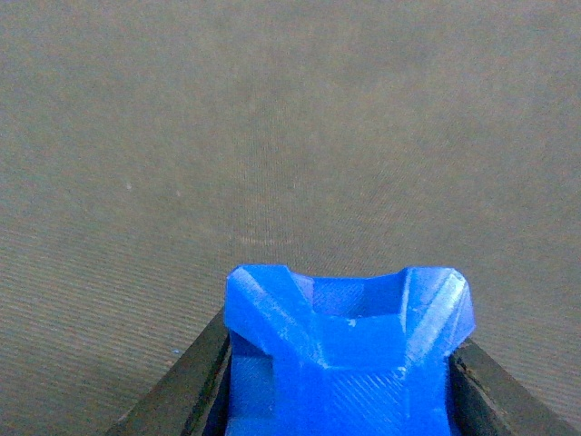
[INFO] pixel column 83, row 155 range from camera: 0.25 meters
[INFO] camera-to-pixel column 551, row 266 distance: 0.21 meters
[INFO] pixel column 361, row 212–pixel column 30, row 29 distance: 0.33 meters
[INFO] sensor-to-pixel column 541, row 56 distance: 0.29 meters
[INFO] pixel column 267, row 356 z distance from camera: 0.07 meters
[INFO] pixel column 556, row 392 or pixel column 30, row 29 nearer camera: Pixel column 556, row 392
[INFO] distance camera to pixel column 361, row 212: 0.23 meters
